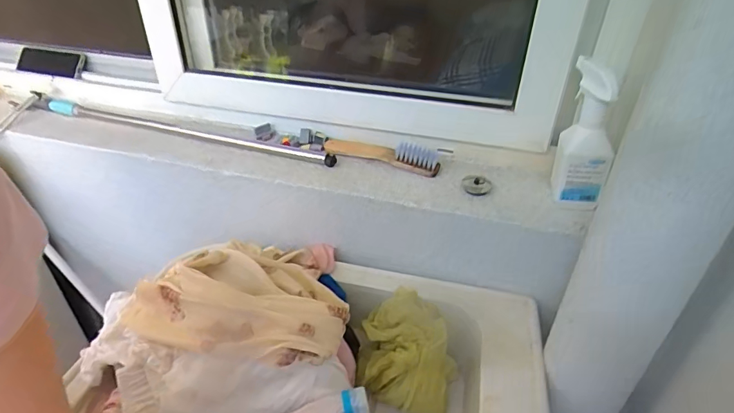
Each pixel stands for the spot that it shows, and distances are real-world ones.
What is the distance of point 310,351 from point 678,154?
0.42 metres

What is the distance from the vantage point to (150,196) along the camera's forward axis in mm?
825

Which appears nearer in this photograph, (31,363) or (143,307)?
(31,363)

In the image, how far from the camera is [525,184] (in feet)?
2.17

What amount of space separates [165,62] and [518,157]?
648mm

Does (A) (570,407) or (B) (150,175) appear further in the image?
(B) (150,175)

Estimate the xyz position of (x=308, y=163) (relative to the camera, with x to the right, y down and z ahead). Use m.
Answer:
(-0.099, -0.072, 0.725)

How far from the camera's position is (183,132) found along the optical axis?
795 millimetres

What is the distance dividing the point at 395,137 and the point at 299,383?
1.372ft

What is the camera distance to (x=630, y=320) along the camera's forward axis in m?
0.48

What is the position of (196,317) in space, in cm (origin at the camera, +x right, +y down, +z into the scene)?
(-20.4, 13.3, 51.9)

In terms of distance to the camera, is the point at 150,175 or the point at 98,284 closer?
the point at 150,175

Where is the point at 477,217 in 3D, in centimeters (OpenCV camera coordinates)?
(16.0, 1.5, 62.8)

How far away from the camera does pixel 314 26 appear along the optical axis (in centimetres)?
267.4

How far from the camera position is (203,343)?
0.51 metres

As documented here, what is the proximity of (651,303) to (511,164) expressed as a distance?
307mm

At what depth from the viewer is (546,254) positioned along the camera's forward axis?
0.62 meters

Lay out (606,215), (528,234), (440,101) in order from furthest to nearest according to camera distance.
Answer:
(440,101) > (528,234) > (606,215)

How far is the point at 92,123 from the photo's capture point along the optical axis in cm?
85.0

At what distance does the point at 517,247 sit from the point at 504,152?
163 mm

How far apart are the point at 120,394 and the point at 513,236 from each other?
54.5 cm

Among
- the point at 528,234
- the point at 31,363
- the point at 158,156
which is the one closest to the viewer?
the point at 31,363

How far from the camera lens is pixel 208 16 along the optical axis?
765mm
